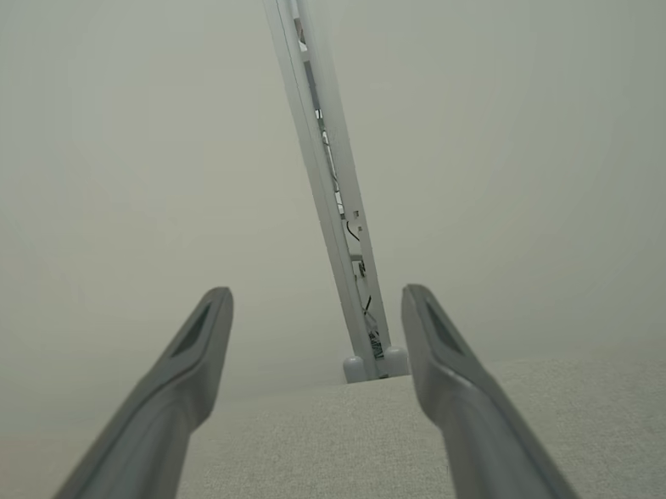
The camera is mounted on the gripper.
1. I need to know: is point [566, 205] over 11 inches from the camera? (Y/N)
Y.
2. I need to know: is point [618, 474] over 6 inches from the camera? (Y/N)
Y.
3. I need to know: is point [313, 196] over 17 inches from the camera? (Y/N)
Y.
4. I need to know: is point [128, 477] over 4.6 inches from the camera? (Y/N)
N.
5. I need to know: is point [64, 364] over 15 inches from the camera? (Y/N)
Y.
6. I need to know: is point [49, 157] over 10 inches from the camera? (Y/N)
Y.
